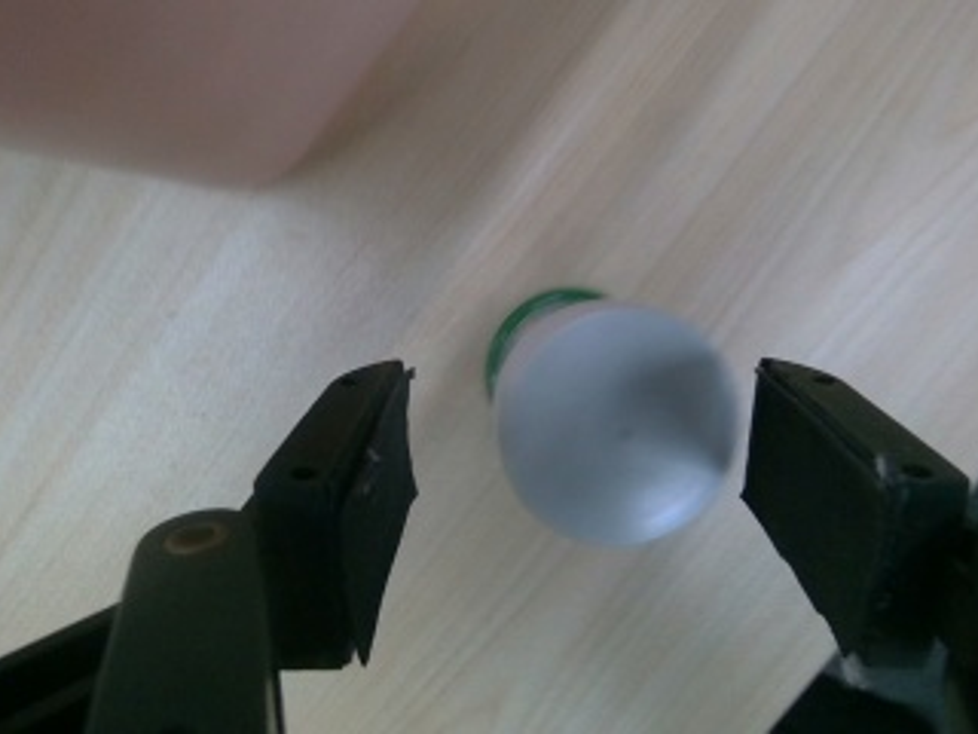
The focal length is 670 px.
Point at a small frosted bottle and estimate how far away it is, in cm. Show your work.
Pixel: (615, 438)
Endpoints: (612, 301), (612, 545)
Size in the image = 545 - 301 = 244 px
Actual size ≈ 4.0 cm
Distance = focal length * actual size / size in the image = 670 * 4.0 / 244 = 11.0 cm
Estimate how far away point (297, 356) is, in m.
0.154
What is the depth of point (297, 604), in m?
0.072
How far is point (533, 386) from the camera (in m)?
0.102
